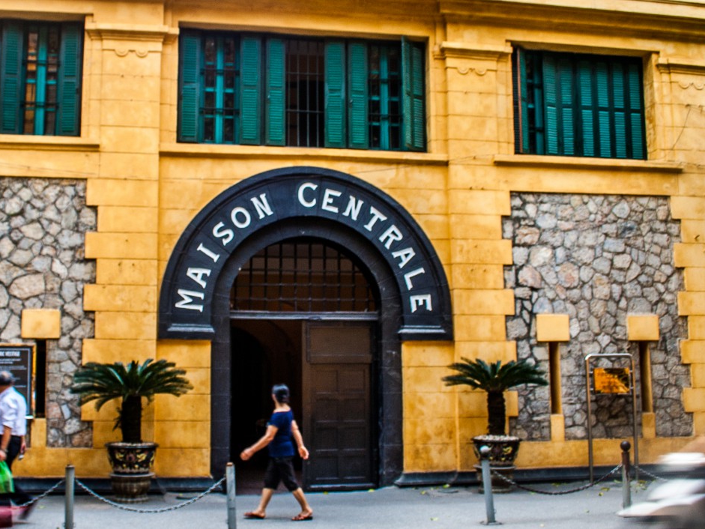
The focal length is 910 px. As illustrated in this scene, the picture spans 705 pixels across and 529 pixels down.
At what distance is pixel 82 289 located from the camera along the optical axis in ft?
42.9

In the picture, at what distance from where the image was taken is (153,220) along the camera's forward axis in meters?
13.3

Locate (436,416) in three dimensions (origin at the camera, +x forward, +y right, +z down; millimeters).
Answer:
(13963, 1266, 2303)

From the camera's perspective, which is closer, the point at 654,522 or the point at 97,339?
the point at 654,522

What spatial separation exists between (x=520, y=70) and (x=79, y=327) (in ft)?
26.7

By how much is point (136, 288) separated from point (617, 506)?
7.23 metres

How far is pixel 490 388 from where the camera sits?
1342 centimetres

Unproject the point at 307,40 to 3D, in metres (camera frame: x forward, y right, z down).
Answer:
(14.69, -0.73, -3.62)

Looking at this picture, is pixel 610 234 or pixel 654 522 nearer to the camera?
pixel 654 522

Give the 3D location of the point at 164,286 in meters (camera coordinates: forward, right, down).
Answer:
(13.31, -2.77, 0.33)

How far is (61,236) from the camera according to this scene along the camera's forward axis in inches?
518

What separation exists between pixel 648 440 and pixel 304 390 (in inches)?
217

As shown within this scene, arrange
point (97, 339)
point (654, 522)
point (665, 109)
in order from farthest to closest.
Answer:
1. point (665, 109)
2. point (97, 339)
3. point (654, 522)

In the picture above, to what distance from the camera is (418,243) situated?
14283 millimetres

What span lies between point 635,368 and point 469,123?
4.74 m

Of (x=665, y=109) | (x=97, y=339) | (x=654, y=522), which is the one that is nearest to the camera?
(x=654, y=522)

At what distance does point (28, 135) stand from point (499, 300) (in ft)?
24.9

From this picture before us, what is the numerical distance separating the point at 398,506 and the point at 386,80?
265 inches

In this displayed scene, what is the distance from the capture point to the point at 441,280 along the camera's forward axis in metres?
14.3

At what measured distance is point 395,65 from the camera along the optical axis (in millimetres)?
14952

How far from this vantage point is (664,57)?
51.1ft

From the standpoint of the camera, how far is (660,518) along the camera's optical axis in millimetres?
7879
